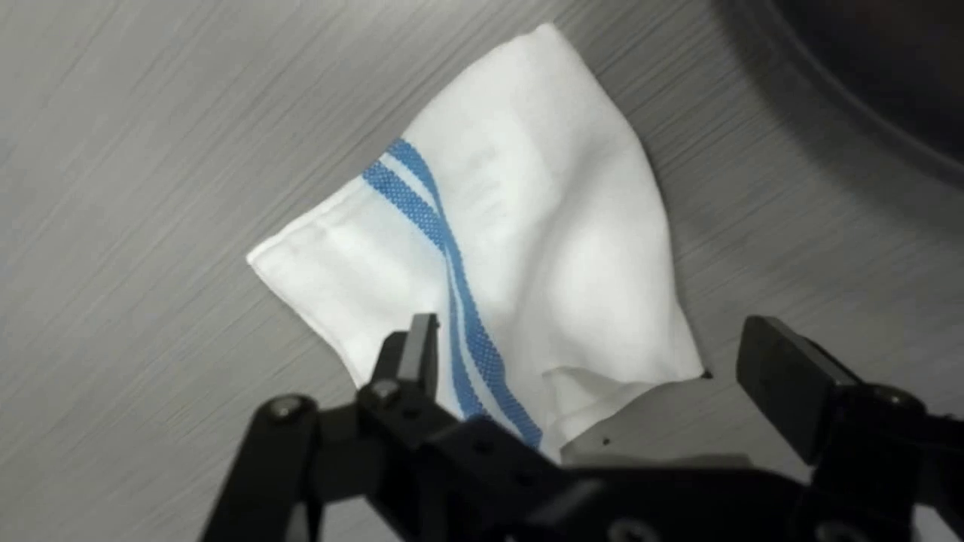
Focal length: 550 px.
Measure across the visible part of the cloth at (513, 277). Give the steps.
Actual size ≈ 14.9 cm
Edge pixels: (397, 140), (623, 406)
Size in pixels = √((623 - 397)² + (406 - 140)²) = 349 px
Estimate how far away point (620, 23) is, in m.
0.198
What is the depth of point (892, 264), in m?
0.211
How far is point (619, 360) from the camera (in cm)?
21.8
